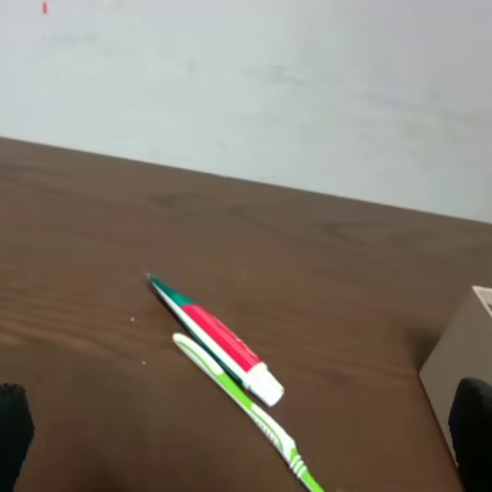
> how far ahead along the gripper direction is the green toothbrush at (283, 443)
About 12.1 centimetres along the axis.
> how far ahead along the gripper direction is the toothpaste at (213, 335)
About 19.3 centimetres along the axis.
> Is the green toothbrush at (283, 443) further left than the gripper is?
No.
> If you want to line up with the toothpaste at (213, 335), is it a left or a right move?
Left, I think.
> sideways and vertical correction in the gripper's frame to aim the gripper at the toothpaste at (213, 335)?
It's 1.2 centimetres left and 13.0 centimetres down in the gripper's frame.
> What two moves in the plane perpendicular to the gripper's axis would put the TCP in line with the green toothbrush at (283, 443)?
Move 3.3 centimetres right and 15.7 centimetres down.
